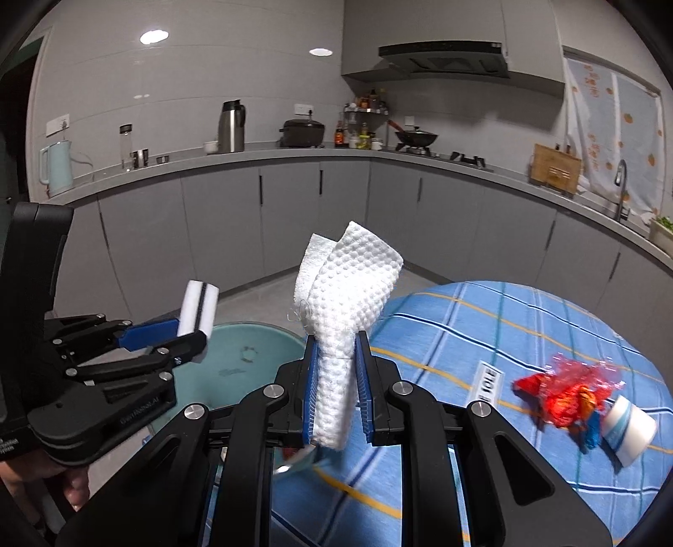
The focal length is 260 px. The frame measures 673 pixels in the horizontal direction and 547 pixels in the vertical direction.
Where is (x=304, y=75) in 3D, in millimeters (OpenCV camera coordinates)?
(-224, -1565, 1585)

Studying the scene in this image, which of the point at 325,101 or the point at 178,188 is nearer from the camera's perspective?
the point at 178,188

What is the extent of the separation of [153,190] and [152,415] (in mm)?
1092

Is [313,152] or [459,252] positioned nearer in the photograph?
[313,152]

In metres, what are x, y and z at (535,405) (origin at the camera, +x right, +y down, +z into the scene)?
(0.235, 0.150, 0.203)

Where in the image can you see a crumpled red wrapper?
(564,391)

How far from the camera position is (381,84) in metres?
1.895

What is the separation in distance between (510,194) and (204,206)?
4.969ft

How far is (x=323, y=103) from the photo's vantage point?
1.826 m

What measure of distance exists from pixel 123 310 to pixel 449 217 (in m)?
1.813

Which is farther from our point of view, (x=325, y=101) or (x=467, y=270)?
(x=325, y=101)

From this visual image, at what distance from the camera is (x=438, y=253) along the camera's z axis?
1.542 meters

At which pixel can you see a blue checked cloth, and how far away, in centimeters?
[496,337], 30.6 centimeters

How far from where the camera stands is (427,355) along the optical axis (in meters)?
0.280

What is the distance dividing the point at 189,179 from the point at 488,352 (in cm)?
117.5

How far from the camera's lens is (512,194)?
3.508 ft

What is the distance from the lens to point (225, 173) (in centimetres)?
105.4

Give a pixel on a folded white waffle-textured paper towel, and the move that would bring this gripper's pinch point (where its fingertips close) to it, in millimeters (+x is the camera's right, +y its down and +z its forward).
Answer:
(349, 295), offset (7, -28, -9)

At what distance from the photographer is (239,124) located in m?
1.000

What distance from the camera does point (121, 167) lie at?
31.54 inches

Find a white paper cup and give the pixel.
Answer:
(629, 429)
